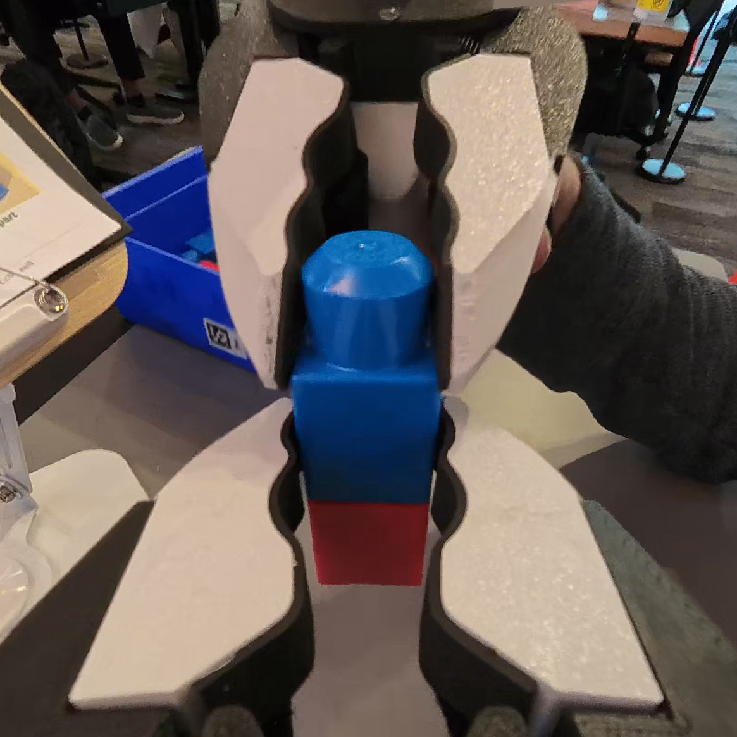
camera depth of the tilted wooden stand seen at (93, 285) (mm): 268
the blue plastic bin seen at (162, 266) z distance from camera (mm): 416
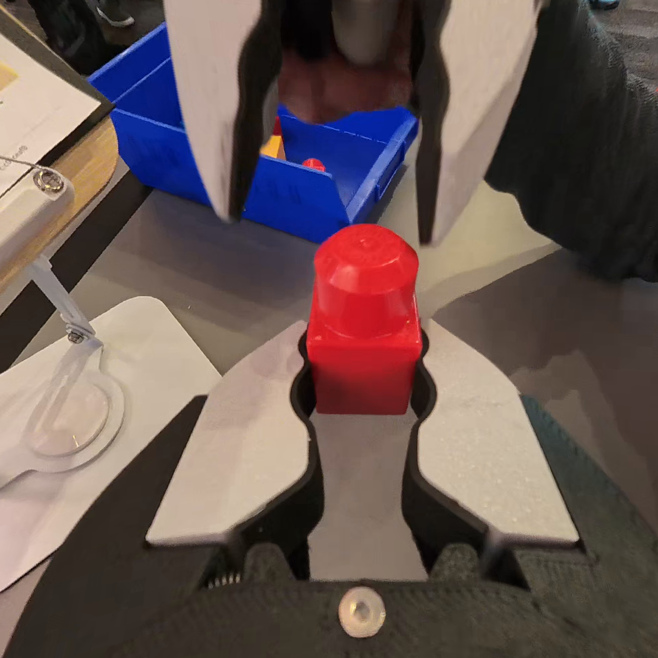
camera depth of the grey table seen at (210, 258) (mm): 413
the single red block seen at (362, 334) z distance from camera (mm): 97
